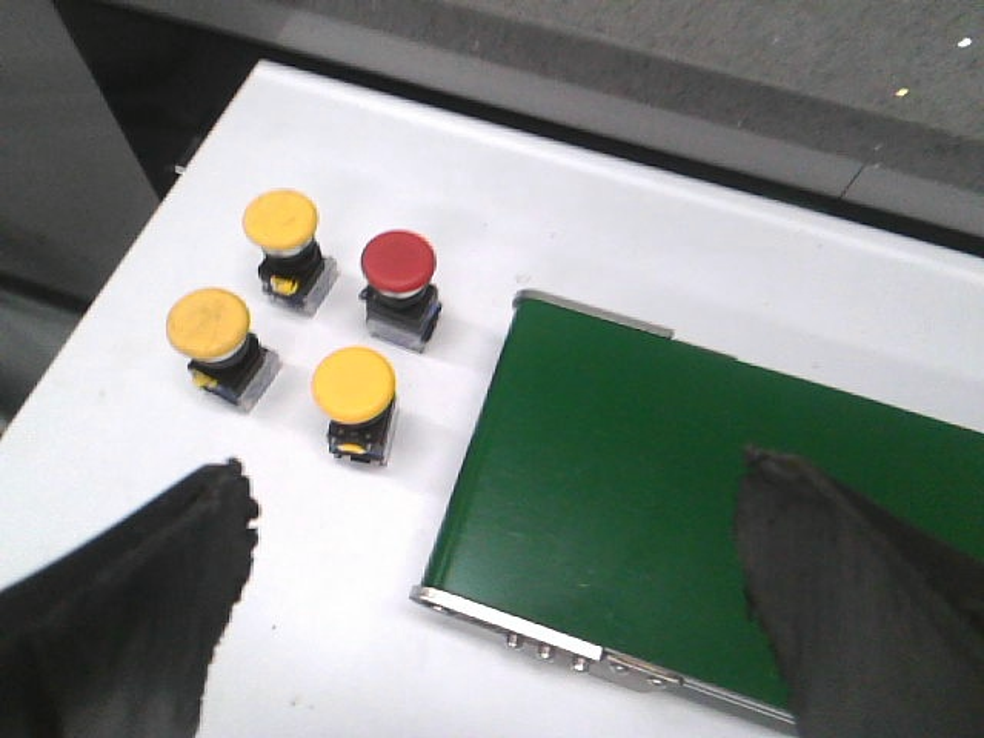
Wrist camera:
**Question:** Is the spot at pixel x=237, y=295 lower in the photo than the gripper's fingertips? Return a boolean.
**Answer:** False

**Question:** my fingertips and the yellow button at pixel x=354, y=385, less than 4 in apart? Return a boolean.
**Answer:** False

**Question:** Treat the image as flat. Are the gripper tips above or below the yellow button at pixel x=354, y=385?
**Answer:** Below

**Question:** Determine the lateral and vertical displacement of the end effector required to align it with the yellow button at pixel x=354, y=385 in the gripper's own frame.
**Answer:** Left 2.4 in / down 2.7 in

